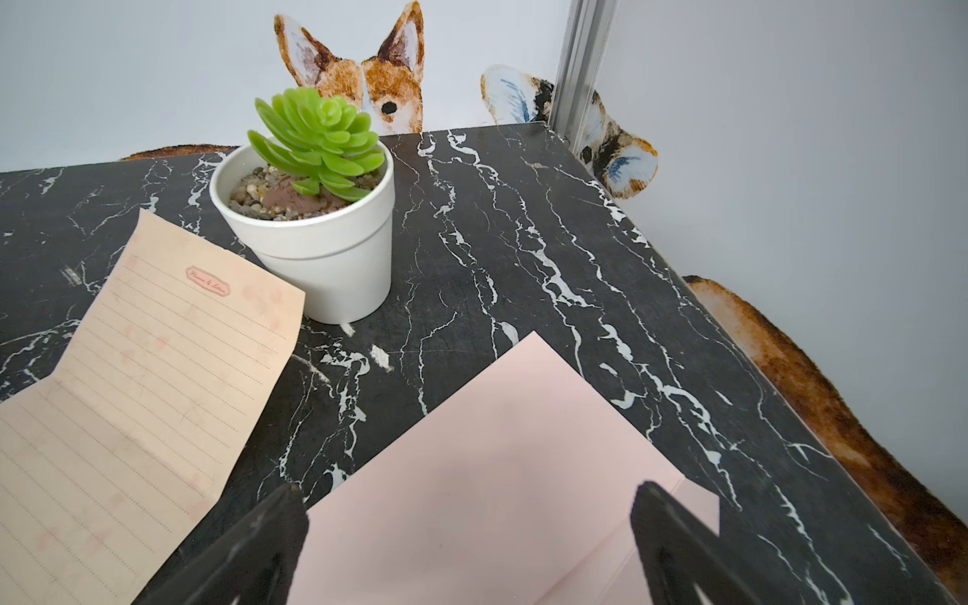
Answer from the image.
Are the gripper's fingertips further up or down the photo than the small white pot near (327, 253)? In the photo, the gripper's fingertips appear further down.
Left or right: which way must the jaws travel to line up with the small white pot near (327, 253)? For the small white pot near (327, 253), it's left.
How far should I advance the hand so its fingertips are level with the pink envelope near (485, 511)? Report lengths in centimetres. 4.3 centimetres from the fingertips.
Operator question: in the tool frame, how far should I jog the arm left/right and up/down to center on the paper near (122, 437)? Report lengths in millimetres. To line the gripper up with the paper near (122, 437) in its own frame, it should move 182 millimetres to the left and 48 millimetres down.
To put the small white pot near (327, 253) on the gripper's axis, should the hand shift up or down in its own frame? To aim directly at the small white pot near (327, 253), the end effector must shift, in its own frame, up.
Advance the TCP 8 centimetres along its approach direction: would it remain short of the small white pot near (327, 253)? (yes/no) yes
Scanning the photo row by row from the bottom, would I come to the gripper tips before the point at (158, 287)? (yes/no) Yes.
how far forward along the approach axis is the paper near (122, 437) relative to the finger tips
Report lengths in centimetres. Looks like 6.5 centimetres.
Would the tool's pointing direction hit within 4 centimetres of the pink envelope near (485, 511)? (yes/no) no
